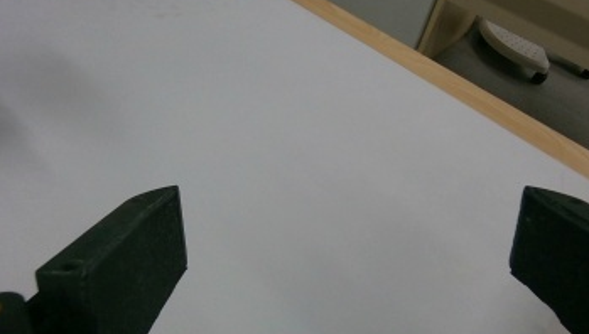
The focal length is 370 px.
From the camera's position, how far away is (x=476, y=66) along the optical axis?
5.518ft

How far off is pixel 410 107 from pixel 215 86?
8.51 inches

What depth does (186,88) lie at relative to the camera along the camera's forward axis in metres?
0.38

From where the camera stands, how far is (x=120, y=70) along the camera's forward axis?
0.39 metres

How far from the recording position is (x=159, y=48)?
1.392 feet

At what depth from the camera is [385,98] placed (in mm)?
414

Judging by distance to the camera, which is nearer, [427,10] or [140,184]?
[140,184]

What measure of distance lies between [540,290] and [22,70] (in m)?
0.45

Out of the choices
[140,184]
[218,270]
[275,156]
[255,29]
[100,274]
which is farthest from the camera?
[255,29]

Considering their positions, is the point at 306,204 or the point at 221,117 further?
the point at 221,117

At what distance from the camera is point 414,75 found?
1.493 ft

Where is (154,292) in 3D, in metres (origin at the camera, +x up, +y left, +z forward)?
(-0.027, 0.030, 0.080)

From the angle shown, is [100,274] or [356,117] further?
[356,117]

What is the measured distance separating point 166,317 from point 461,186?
0.895 feet

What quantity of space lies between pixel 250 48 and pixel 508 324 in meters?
0.38

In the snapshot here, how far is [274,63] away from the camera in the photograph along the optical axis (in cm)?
43.3

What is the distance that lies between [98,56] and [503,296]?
44.6 centimetres

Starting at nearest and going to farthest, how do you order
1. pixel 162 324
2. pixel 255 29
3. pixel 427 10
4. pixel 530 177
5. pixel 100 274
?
pixel 100 274 < pixel 162 324 < pixel 530 177 < pixel 255 29 < pixel 427 10

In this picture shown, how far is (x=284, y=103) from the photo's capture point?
0.39 meters

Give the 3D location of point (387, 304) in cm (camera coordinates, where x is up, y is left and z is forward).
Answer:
(-9.8, -6.6, 25.4)

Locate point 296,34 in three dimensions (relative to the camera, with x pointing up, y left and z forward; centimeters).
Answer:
(17.3, -0.3, 48.3)

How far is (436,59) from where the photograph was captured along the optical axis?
167.8 centimetres

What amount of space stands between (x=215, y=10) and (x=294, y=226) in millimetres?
343
